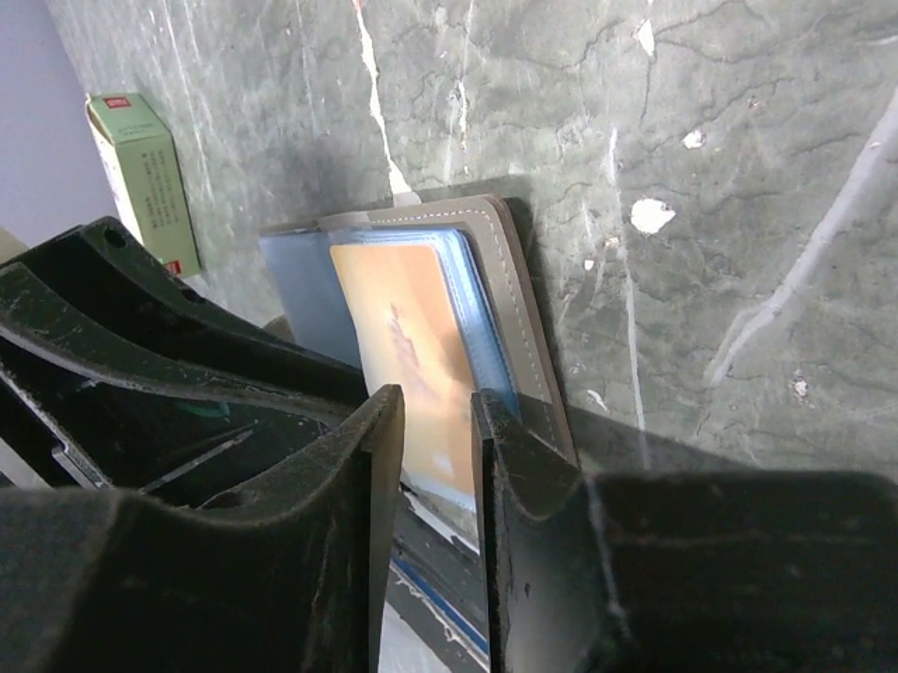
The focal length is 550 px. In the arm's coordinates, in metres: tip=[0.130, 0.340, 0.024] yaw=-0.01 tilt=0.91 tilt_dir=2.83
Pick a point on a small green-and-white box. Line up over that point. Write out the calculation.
Small green-and-white box: pixel (135, 143)
Going straight down, the gripper lands at: (464, 385)
Error right in the picture ≈ -0.278 m
Error up in the picture ≈ -0.001 m
Picture right, in the arm's axes = (cos(yaw), sin(yaw)) = (cos(-0.01), sin(-0.01)) = (1.000, -0.010)
Picture up, in the arm's axes = (-sin(yaw), cos(yaw)) = (0.010, 1.000)
Move = error right * picture right + error up * picture up = -0.278 * (1.000, -0.010) + (-0.001) * (0.010, 1.000) = (-0.278, 0.002) m
Target = tip + move = (0.130, 0.340) + (-0.278, 0.002) = (-0.148, 0.342) m
Distance to move = sqrt((-0.278)^2 + 0.002^2) = 0.278 m
Lined up to begin with (within 0.02 m)? 0.278 >= 0.02, so no
